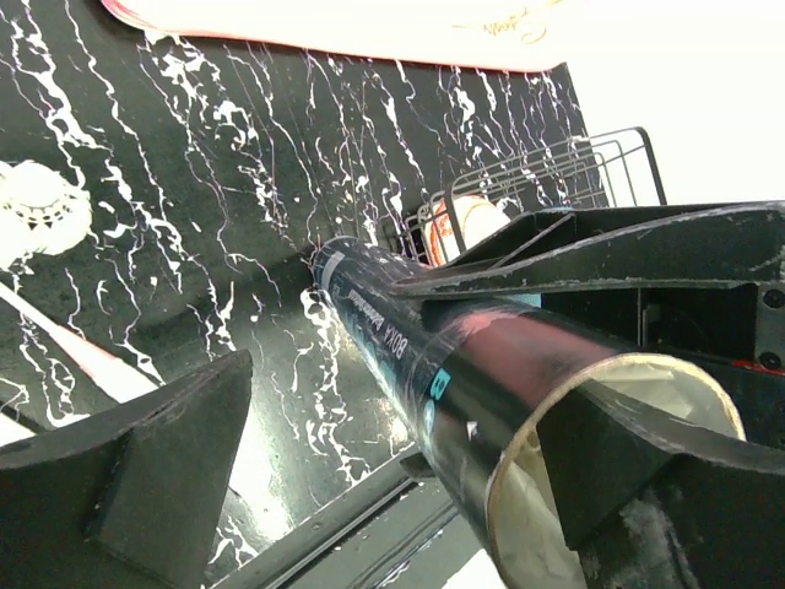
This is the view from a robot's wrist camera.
the white shuttlecock at (44, 211) L/R of the gripper: Left.
remaining stroke from fingertips to the white shuttlecock at (44, 211): 16.9 cm.
